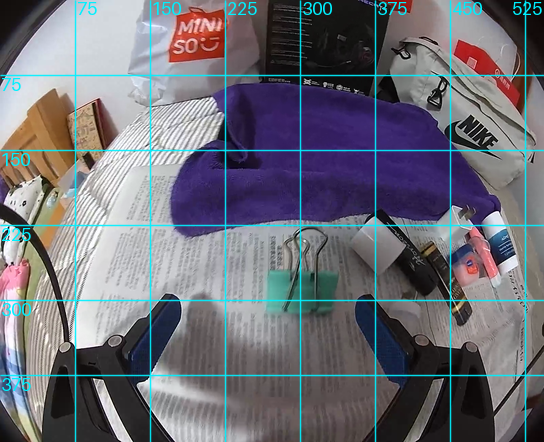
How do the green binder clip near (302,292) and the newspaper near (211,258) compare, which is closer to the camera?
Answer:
The green binder clip
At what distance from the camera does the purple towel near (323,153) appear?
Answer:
7.8 in
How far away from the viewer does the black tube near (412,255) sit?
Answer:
5.2 in
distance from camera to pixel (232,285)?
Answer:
5.1 in
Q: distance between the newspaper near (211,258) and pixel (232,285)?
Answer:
1.0 in
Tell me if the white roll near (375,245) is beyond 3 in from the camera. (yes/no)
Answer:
Yes
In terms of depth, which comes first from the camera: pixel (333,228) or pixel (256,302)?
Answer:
Pixel (256,302)
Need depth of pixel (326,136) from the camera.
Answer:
8.6 in
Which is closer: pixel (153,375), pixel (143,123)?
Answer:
Pixel (153,375)
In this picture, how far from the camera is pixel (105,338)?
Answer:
3.9 in
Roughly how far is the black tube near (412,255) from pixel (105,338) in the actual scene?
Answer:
9.1 in
